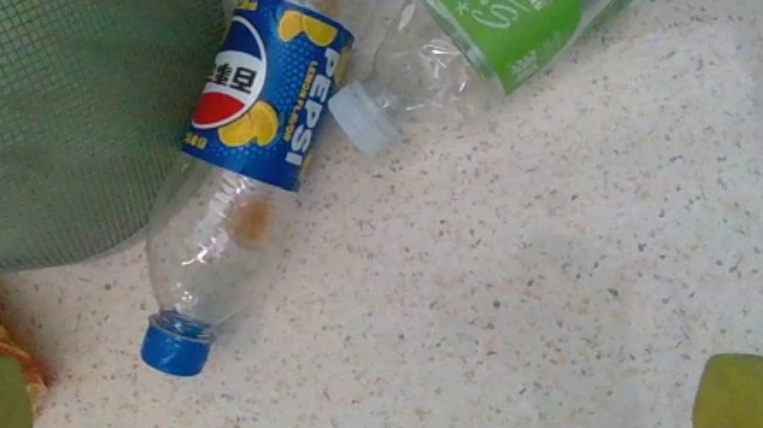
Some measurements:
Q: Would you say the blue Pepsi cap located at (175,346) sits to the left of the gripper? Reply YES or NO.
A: YES.
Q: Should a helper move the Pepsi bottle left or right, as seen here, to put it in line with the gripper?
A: Right.
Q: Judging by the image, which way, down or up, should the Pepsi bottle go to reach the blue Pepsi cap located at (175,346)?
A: Down.
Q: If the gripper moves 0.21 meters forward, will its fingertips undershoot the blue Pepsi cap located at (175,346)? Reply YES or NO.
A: NO.
